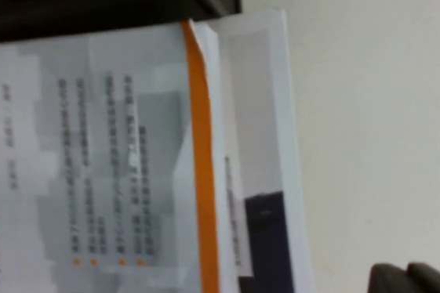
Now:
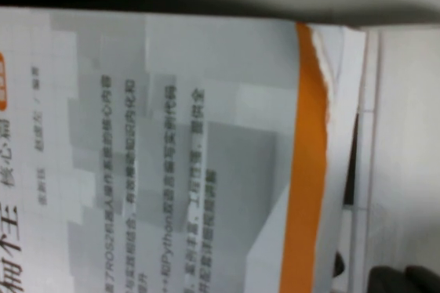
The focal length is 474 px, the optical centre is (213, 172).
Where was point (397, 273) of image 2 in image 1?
on the gripper
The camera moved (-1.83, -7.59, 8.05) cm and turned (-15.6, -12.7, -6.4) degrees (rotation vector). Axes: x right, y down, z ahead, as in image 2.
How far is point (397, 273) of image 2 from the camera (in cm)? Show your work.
In image 1: it moves with the camera, so can't triangulate
Depth ≈ 10.9 cm
